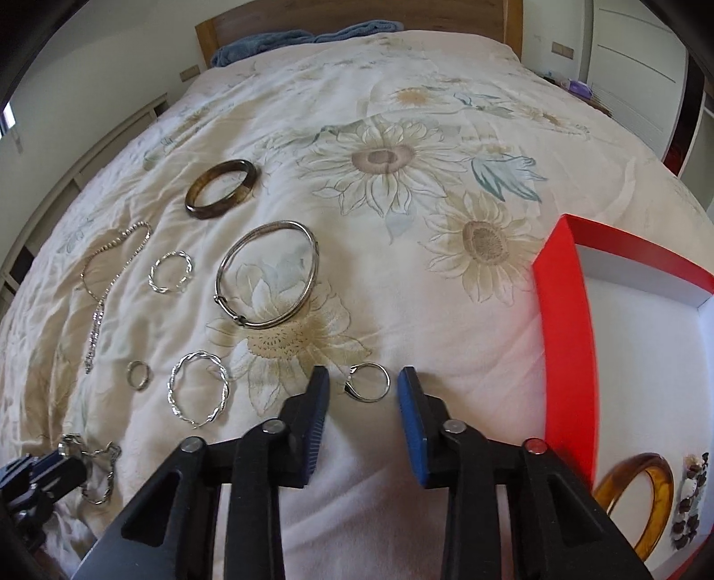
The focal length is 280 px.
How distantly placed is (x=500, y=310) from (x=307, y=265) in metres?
0.103

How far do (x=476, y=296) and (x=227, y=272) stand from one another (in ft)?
0.475

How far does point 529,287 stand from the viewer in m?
0.122

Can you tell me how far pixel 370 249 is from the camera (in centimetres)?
15.1

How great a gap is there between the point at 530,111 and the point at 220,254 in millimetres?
431

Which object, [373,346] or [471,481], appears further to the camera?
[373,346]

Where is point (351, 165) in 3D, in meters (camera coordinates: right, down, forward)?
(-0.009, -0.107, 0.193)

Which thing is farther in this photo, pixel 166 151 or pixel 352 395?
pixel 166 151

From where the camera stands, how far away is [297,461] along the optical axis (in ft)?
0.213

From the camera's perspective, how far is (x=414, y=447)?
0.078 m

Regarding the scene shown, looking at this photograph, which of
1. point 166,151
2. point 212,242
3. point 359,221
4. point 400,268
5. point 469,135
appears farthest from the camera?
point 166,151

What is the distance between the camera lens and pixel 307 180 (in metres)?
0.186

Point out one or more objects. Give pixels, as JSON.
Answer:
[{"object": "watch band", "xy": [96, 473]}, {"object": "dark brown bangle", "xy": [221, 188]}, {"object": "small silver ring", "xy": [368, 383]}, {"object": "small band ring", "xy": [139, 374]}, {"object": "amber bangle", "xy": [643, 495]}, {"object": "thin silver bangle", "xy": [268, 281]}]

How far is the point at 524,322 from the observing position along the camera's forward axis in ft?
0.377

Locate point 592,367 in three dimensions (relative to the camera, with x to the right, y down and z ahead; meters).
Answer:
(0.073, 0.020, 0.063)

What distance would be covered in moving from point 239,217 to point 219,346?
109 mm

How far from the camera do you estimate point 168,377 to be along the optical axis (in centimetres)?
12.7

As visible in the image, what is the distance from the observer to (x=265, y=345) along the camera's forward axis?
0.426 feet
